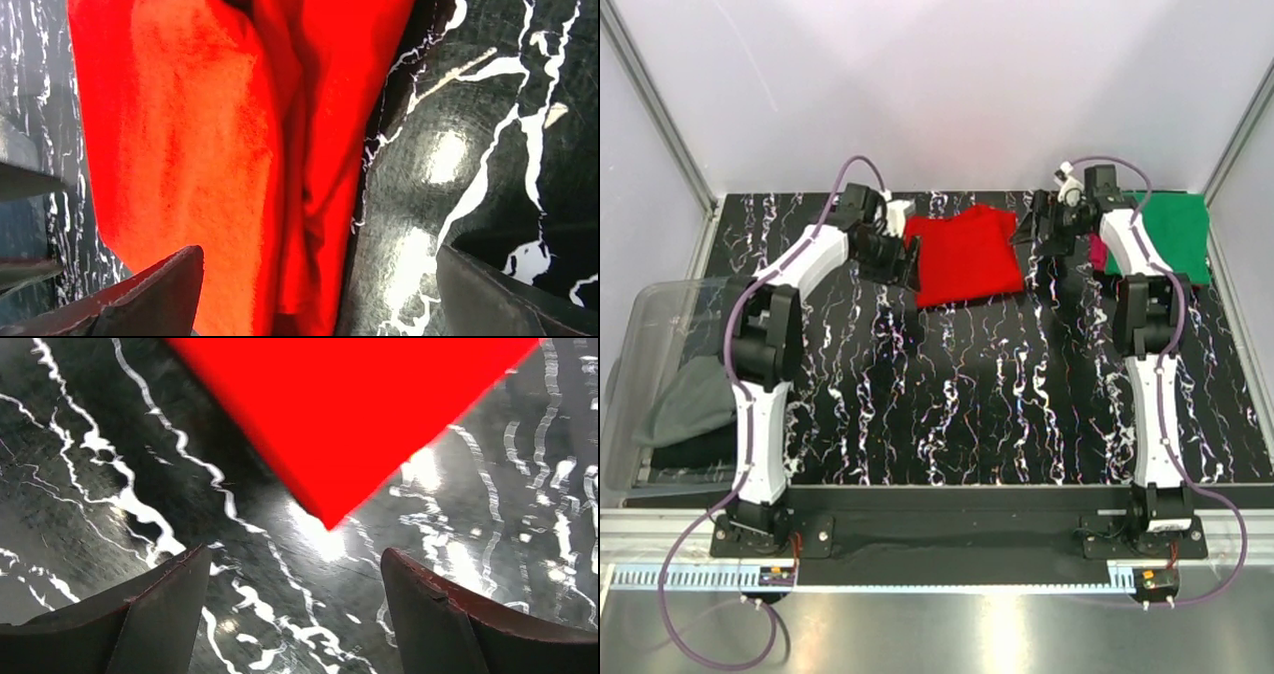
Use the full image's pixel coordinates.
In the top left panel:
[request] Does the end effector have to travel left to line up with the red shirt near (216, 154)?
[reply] yes
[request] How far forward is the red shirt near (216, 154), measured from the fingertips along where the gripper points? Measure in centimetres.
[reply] 5.2 centimeters
